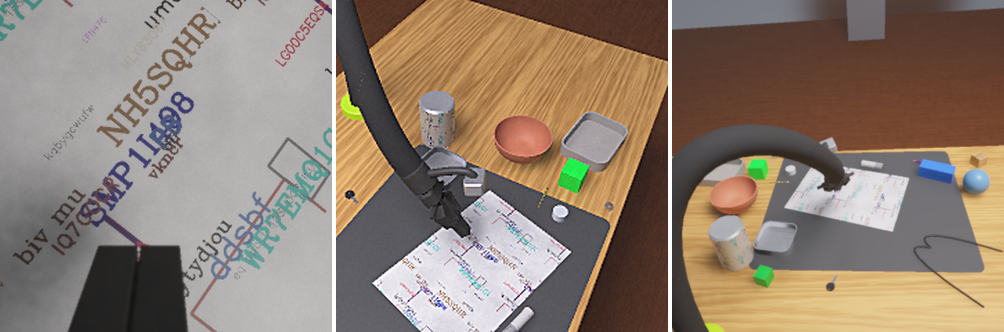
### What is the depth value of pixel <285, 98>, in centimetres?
The camera depth at pixel <285, 98> is 17.5 centimeters.

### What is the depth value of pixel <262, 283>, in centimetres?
The camera depth at pixel <262, 283> is 16.3 centimeters.

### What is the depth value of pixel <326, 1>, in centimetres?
The camera depth at pixel <326, 1> is 18.4 centimeters.

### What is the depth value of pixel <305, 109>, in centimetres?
The camera depth at pixel <305, 109> is 17.5 centimeters.

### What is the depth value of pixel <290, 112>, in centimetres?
The camera depth at pixel <290, 112> is 17.4 centimeters.

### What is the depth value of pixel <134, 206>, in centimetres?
The camera depth at pixel <134, 206> is 15.9 centimeters.

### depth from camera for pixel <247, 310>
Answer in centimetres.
Pixel <247, 310> lies at roughly 16.1 centimeters from the camera.

